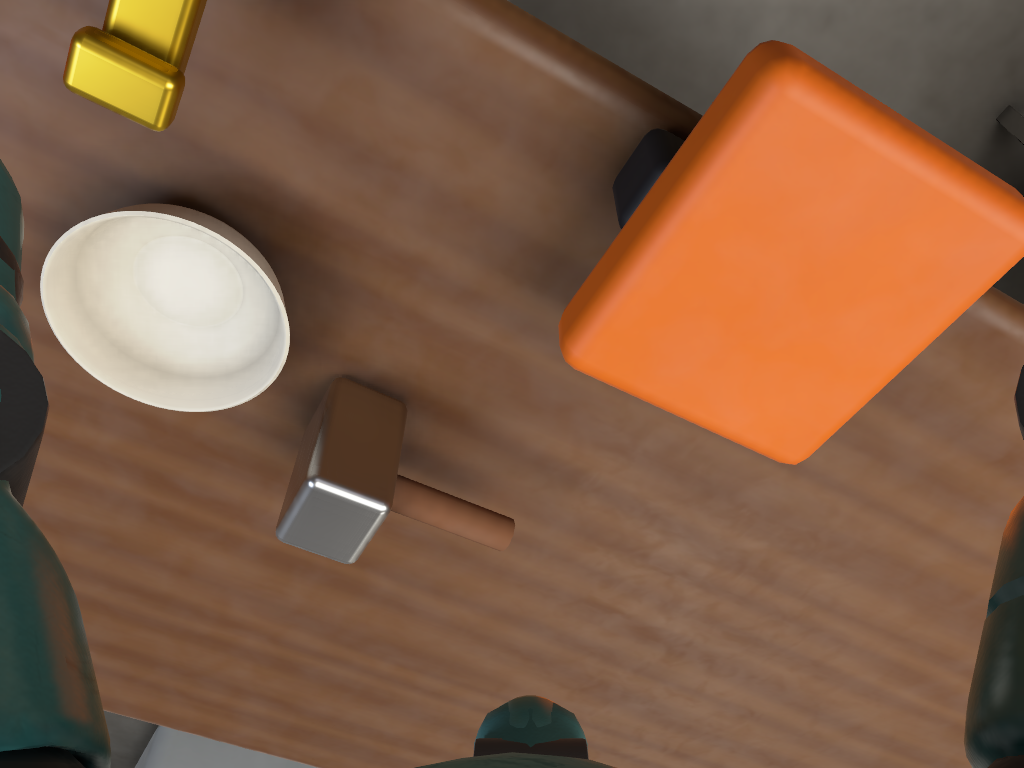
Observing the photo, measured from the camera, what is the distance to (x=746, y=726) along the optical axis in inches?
36.13

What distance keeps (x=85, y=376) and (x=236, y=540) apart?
0.19 metres

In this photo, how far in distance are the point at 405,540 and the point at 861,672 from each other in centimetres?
47.6

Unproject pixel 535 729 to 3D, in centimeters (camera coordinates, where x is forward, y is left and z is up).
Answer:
(16.4, -0.4, -6.6)

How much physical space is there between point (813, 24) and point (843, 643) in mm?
857

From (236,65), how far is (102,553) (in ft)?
1.53

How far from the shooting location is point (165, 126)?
39.8cm

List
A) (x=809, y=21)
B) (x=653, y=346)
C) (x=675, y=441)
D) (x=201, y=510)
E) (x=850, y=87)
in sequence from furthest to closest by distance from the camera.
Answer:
1. (x=809, y=21)
2. (x=201, y=510)
3. (x=675, y=441)
4. (x=653, y=346)
5. (x=850, y=87)

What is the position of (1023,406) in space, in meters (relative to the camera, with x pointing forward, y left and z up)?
(0.073, -0.043, -0.002)

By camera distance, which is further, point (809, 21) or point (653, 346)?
point (809, 21)

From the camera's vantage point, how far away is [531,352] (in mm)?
610

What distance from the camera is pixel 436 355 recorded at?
612 mm

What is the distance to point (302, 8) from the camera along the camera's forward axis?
466 mm

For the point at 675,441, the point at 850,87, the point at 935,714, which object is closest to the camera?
the point at 850,87

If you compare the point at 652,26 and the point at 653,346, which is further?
the point at 652,26

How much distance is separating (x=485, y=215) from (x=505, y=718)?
0.41m

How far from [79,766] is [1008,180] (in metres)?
1.57

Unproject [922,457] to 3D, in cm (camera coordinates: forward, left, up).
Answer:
(66.9, -31.8, -5.7)

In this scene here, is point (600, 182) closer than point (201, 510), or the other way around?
point (600, 182)

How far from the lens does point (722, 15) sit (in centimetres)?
120.9

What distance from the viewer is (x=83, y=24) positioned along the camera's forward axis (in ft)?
1.55

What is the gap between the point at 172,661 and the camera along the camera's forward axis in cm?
85.4

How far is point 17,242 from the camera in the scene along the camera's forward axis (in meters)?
0.10
